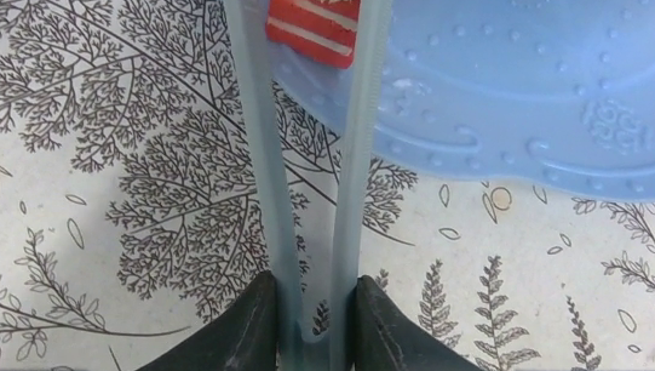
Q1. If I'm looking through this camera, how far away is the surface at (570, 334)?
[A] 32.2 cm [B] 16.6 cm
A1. [B] 16.6 cm

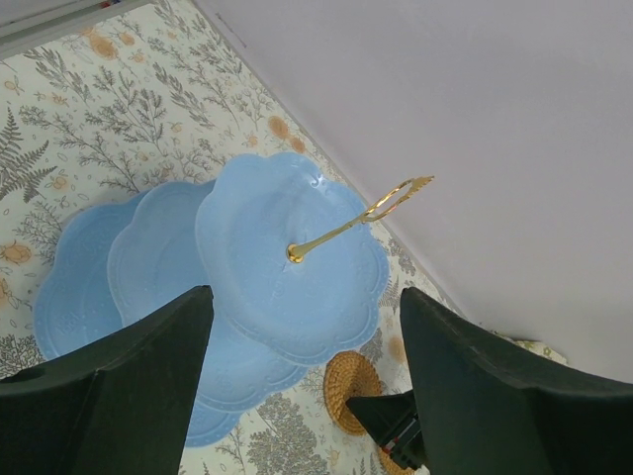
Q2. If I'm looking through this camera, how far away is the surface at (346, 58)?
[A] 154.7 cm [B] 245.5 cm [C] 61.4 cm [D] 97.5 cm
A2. [C] 61.4 cm

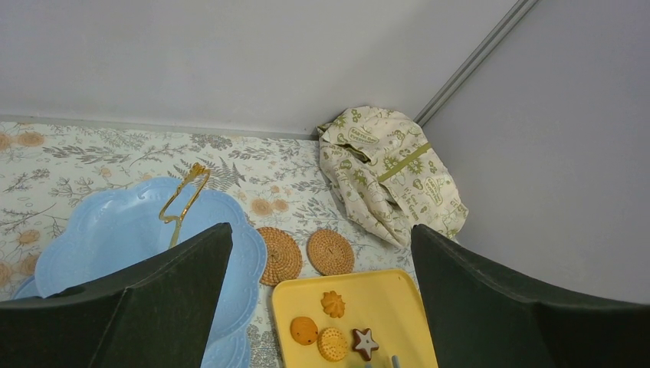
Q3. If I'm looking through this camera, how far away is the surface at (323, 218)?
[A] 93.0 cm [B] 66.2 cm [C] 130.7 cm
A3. [B] 66.2 cm

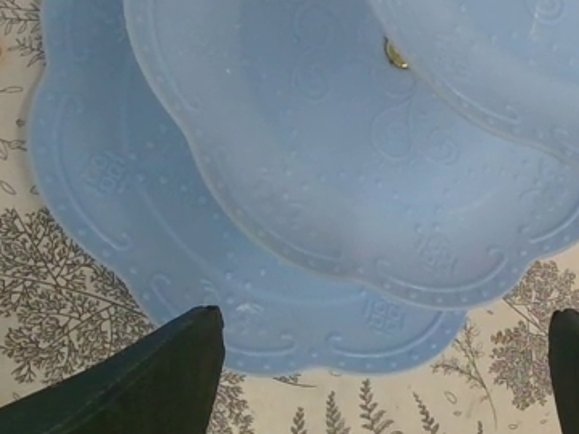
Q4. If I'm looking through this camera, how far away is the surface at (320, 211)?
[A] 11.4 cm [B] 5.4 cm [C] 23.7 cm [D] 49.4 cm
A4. [C] 23.7 cm

